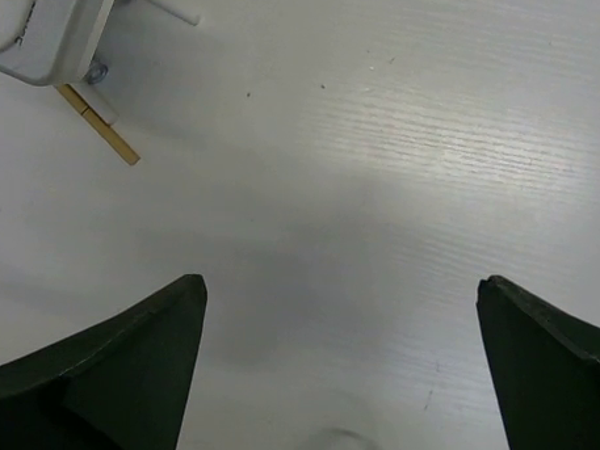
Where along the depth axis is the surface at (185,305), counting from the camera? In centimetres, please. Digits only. 13.5
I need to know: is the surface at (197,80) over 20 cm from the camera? yes
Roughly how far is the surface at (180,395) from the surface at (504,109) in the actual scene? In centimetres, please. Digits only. 22.9
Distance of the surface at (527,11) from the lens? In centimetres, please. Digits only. 26.8
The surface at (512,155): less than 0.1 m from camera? no
